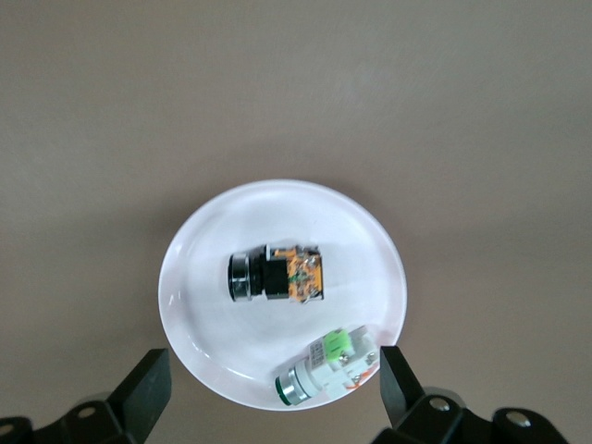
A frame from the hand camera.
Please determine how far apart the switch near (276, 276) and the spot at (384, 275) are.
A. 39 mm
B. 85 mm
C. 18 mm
B. 85 mm
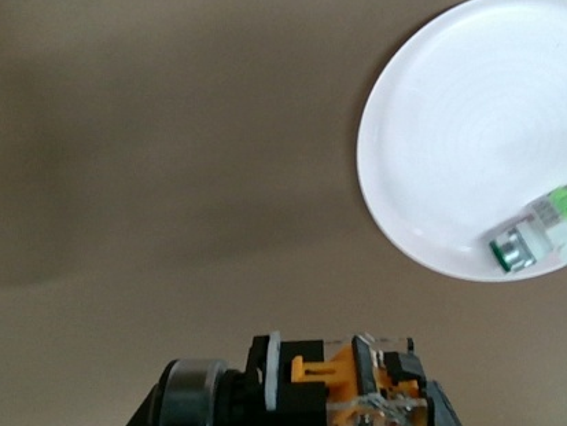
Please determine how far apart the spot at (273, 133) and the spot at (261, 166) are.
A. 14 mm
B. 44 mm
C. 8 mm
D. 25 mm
D. 25 mm
